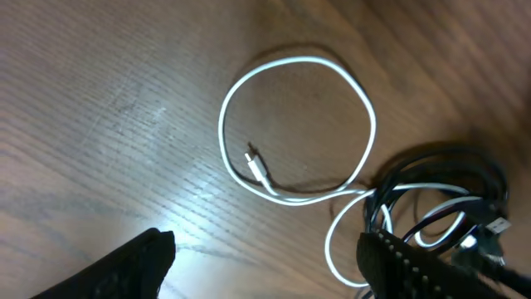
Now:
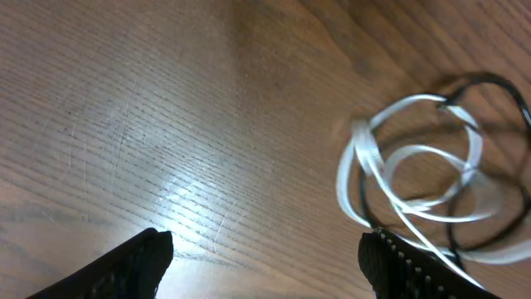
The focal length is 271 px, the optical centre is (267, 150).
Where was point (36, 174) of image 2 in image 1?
[83, 166]
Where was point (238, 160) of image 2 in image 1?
[272, 164]
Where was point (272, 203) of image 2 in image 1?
[300, 208]
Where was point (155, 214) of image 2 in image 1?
[188, 211]
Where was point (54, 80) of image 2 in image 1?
[108, 79]
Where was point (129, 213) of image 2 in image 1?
[164, 209]
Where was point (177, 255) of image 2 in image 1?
[205, 252]
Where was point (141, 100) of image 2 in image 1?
[186, 102]
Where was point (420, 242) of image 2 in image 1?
hidden
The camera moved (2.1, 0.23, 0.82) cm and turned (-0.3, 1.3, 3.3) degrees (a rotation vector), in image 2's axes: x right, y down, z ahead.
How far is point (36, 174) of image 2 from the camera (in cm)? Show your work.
In image 1: (83, 166)
Lens distortion: small
Without the rotation = (83, 166) rotated by (0.3, -1.3, -3.3) degrees = (75, 176)
Parallax in x = 75 - 36 = 39 px
Pixels from centre = 75 - 267 = -192 px
Depth = (focal length * move right - pixels from centre * move ahead) / parallax = (271 * 2.1 - (-192) * 0.82) / 39 = (569.1 - (-157.44)) / 39 = 726.54 / 39 = 18.6 cm
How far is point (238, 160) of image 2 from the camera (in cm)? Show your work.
In image 1: (272, 164)
Lens distortion: small
Without the rotation = (272, 164) rotated by (0.3, -1.3, -3.3) degrees = (267, 162)
Parallax in x = 267 - 238 = 29 px
Pixels from centre = 267 - 267 = 0 px
Depth = (focal length * move right - pixels from centre * move ahead) / parallax = (271 * 2.1 - 0 * 0.82) / 29 = (569.1 - 0) / 29 = 569.1 / 29 = 19.6 cm
